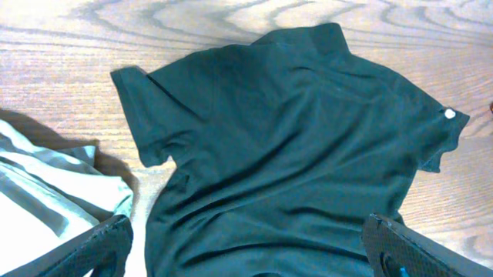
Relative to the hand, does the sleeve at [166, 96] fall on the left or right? That's left.
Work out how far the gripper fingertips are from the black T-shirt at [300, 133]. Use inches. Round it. Around 13 in to the black T-shirt at [300, 133].
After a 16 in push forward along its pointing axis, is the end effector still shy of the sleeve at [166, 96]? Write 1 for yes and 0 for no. 0
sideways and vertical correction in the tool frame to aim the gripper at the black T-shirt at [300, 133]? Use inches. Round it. Go 3 in to the right and 4 in down.
